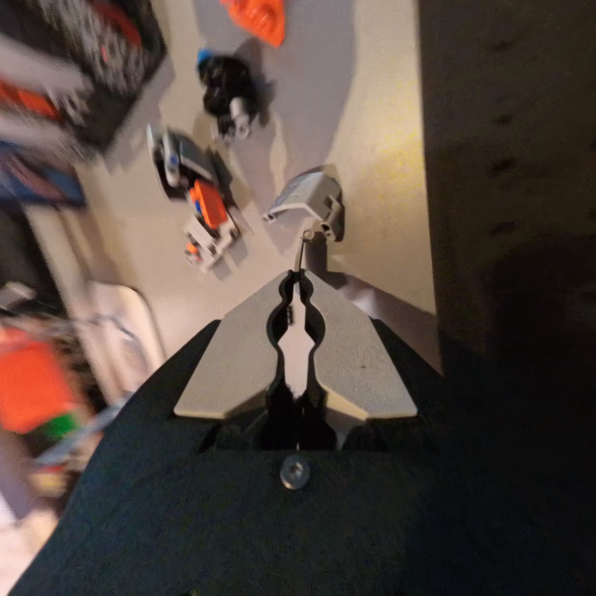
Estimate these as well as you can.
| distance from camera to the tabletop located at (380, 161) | 13.1 centimeters |
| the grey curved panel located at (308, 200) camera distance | 13.5 centimeters |
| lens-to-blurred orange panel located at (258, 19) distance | 13.7 centimeters |
